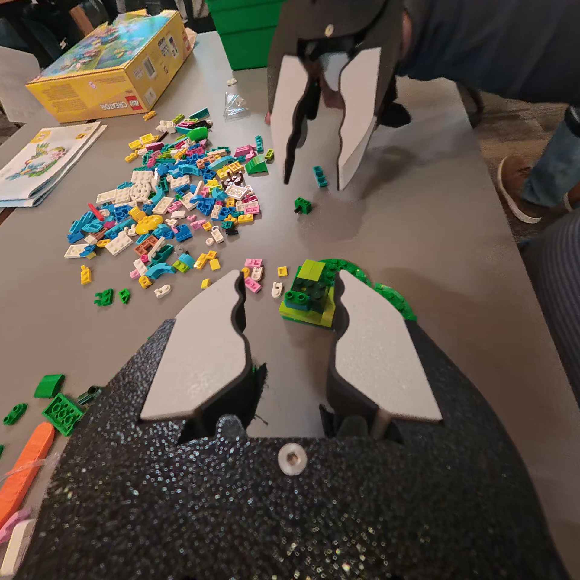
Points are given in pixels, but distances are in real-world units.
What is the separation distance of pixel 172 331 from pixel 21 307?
27.8cm

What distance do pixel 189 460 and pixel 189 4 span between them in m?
2.311

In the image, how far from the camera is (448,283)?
0.191m

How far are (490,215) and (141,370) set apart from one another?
0.911ft

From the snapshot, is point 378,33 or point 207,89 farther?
point 207,89

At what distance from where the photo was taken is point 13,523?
0.149 metres

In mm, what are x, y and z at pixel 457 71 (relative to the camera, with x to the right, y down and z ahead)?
(162, -212, 236)

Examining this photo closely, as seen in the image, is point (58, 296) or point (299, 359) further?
point (58, 296)

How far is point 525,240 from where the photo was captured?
27.5 cm

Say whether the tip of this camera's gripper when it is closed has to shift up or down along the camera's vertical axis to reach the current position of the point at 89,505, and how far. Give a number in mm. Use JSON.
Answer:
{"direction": "down", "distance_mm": 50}

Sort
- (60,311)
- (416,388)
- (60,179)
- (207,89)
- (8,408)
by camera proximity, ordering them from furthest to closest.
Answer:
(207,89) > (60,179) > (60,311) > (8,408) > (416,388)

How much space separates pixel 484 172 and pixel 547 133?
1673 mm

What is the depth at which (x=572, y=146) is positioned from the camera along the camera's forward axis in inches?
29.65

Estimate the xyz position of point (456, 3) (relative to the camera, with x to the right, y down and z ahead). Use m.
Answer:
(0.135, -0.232, 0.197)

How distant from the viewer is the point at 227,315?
0.306ft

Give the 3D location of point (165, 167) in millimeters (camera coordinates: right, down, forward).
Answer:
(-158, -156, 310)

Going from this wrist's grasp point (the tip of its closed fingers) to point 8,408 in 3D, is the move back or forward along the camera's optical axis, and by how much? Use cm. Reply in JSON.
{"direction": "forward", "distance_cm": 5.0}

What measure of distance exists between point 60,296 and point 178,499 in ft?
0.955

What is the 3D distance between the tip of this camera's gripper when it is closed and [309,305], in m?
0.033

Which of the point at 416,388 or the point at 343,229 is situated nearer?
the point at 416,388

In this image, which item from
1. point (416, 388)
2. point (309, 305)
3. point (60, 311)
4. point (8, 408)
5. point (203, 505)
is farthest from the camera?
point (60, 311)

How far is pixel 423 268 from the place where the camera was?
0.200 m

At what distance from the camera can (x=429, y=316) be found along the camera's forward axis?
7.10 inches

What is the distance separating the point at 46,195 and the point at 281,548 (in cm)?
48.4

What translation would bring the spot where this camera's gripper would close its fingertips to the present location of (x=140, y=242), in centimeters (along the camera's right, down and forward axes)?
(-15.9, -4.2, 11.5)

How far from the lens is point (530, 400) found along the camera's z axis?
0.147 m

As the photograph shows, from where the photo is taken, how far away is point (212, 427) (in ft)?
0.219
